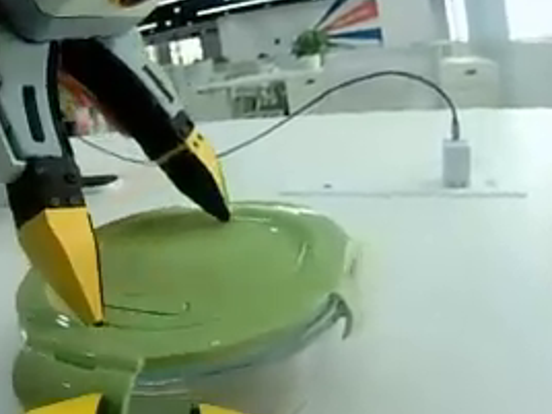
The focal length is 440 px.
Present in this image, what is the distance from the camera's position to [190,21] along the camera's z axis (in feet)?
16.71

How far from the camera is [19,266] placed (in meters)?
0.39

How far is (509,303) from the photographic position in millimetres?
258

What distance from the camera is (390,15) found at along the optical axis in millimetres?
4472

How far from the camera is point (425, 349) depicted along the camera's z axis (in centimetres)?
23.3

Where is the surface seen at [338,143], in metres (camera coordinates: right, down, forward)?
(0.112, -0.109, 0.755)

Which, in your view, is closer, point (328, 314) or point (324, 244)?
point (328, 314)

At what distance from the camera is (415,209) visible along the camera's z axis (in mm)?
434

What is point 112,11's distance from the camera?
17.4 cm

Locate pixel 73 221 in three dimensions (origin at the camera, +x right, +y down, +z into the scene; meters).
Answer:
(-0.079, 0.006, 0.158)

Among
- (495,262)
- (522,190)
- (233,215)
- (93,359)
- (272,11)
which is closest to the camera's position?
(93,359)

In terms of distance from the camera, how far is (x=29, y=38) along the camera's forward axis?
6.21 inches

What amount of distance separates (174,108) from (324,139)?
0.58 metres

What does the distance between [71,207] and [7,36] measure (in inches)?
3.24

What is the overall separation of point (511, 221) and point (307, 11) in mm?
5585

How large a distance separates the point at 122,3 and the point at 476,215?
14.29 inches

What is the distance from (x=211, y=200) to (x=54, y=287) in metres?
0.12

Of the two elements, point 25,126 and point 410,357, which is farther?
point 410,357

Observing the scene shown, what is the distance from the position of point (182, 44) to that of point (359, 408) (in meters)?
5.37

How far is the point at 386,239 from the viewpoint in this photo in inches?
14.80

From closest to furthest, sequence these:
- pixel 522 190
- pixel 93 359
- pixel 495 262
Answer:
pixel 93 359 < pixel 495 262 < pixel 522 190

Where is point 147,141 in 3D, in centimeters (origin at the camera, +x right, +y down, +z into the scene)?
(-7.3, -3.8, 24.1)

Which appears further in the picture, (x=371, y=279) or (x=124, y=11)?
(x=371, y=279)
